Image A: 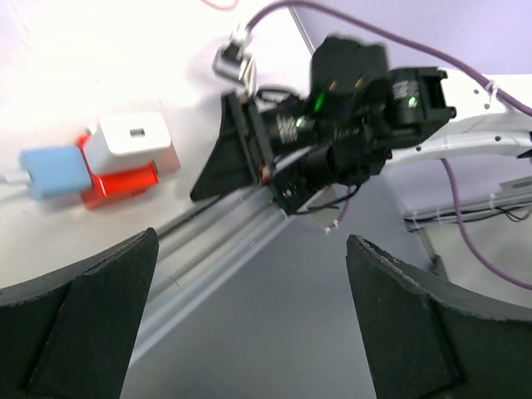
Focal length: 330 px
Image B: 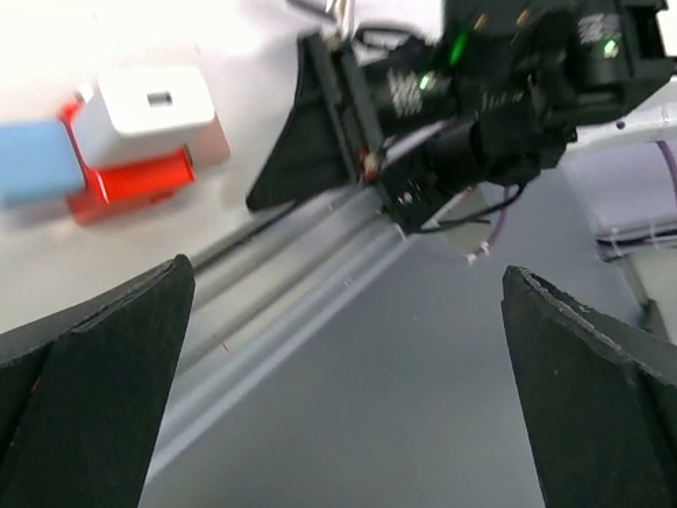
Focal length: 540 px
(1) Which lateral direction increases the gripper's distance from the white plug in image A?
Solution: right
